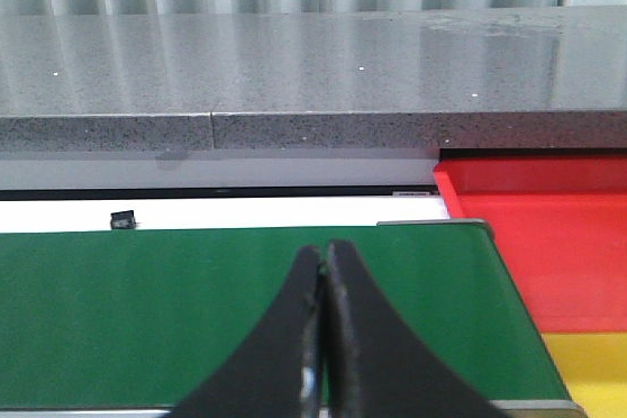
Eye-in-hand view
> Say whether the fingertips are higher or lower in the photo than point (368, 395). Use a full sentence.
In the photo, the fingertips appear higher than point (368, 395).
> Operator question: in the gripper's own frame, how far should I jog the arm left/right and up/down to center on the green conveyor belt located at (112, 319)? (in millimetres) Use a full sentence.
Aligning the claw with the green conveyor belt located at (112, 319) in the gripper's own frame takes 117 millimetres to the left and 127 millimetres down.
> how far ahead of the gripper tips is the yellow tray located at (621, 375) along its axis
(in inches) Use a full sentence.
Along where the gripper points, the separation between its tips and the yellow tray located at (621, 375) is 6.4 inches.
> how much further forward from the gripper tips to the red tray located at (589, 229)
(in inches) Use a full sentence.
Looking down the gripper's axis, the fingertips are behind the red tray located at (589, 229) by 13.1 inches.
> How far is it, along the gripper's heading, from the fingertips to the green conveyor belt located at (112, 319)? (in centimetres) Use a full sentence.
In the pointing direction, the distance still to close between the jaws and the green conveyor belt located at (112, 319) is 14.7 centimetres.
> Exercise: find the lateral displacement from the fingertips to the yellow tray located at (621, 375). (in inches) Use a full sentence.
The left-right offset of the yellow tray located at (621, 375) with respect to the end effector is 6.8 inches to the right.
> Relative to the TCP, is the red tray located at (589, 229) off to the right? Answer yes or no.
yes
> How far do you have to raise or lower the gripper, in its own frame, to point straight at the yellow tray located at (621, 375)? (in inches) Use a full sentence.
The TCP, moving up or down in the gripper's own frame to center on the yellow tray located at (621, 375), needs to go 7.0 inches down.
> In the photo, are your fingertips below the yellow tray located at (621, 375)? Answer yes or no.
No.
